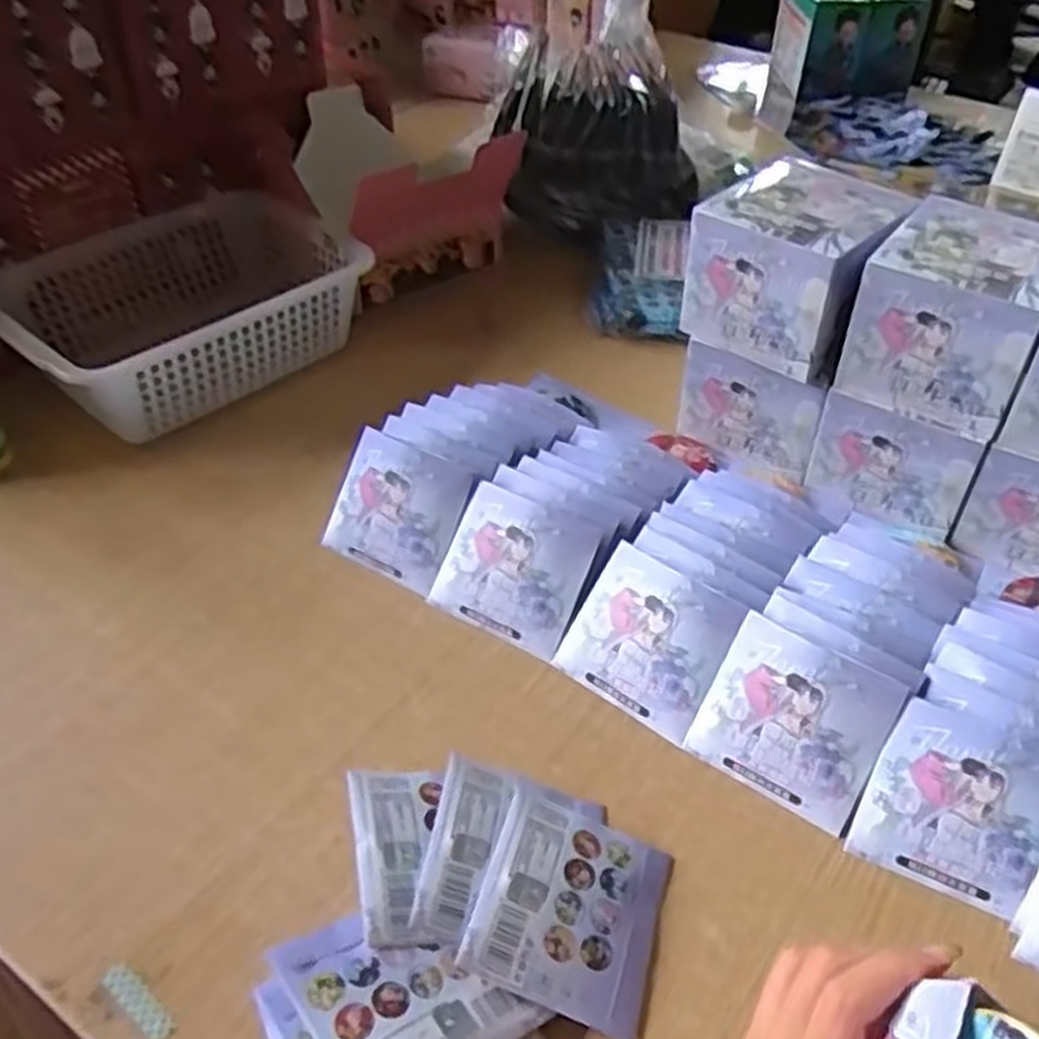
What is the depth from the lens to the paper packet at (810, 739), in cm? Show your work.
Edges: (713, 682), (875, 764)
Real size across the line of sight ≈ 9.8 cm
Size in pixels = √((875 - 713)² + (764 - 682)²) = 182 px
Focal length ≈ 910 px
Distance = focal length · real size / size in pixels = 910 · 9.8 / 182 = 49.0 cm
